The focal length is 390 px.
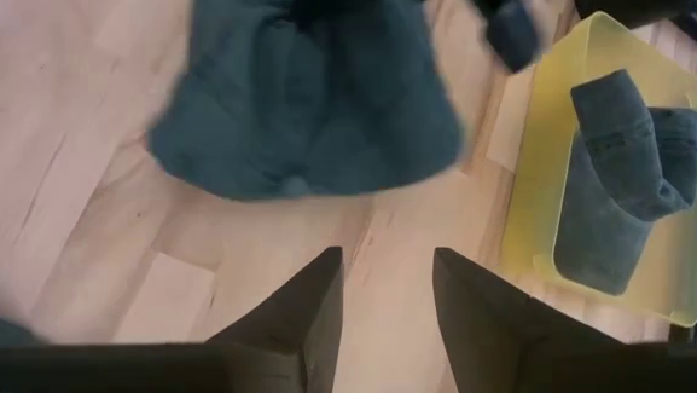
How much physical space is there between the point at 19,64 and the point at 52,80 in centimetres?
1.9

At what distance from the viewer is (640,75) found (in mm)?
424

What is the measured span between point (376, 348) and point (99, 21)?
315 millimetres

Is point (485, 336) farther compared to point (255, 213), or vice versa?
point (255, 213)

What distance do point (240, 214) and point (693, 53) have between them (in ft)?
2.044

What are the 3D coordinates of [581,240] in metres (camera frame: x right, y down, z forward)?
(0.199, 0.037, 0.326)

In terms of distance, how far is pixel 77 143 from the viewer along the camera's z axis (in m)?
0.259

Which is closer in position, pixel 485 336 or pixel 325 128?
pixel 485 336

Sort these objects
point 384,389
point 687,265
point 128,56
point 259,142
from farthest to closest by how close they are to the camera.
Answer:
point 687,265, point 384,389, point 128,56, point 259,142

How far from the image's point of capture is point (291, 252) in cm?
29.8

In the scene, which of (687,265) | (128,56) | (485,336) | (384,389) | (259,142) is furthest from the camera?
(687,265)

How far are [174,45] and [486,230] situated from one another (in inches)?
11.93

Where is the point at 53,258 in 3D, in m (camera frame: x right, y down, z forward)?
(-0.185, 0.039, 0.246)

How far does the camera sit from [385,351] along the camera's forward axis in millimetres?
314

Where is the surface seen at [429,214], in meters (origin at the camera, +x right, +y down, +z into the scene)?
(0.072, 0.016, 0.344)

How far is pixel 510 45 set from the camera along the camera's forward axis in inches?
7.12

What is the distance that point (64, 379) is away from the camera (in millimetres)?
35

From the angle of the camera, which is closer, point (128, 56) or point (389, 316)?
point (128, 56)

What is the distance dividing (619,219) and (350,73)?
26.4cm

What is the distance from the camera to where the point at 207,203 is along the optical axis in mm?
282

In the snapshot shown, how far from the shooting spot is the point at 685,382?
35 millimetres

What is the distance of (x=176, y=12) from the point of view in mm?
292

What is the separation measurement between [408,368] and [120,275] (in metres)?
0.227
